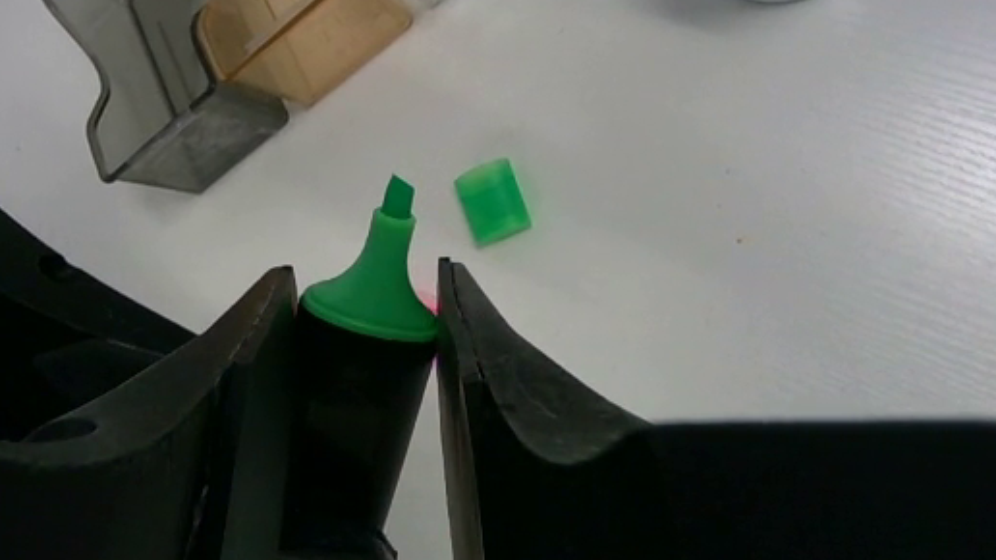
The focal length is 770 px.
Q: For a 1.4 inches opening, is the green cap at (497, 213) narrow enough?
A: yes
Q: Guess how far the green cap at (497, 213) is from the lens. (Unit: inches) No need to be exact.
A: 13 inches
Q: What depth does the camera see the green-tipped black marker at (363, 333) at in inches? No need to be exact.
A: 5 inches
